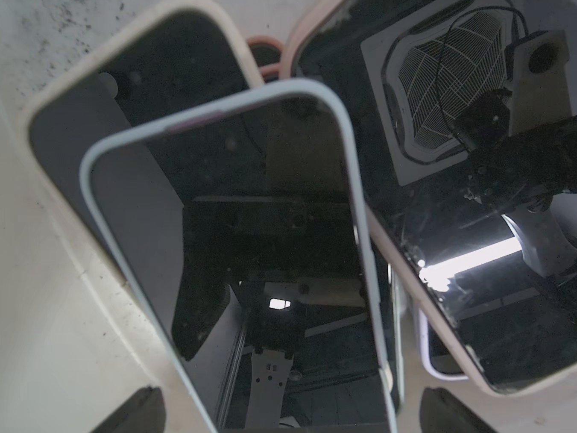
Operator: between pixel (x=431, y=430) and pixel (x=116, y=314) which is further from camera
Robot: pixel (x=116, y=314)
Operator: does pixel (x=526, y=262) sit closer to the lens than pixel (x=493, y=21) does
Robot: no
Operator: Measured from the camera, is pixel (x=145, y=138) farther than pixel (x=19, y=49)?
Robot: no
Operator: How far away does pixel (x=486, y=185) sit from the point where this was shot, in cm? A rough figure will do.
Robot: about 10 centimeters
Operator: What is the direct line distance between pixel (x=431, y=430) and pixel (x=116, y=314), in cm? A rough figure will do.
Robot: about 15 centimeters
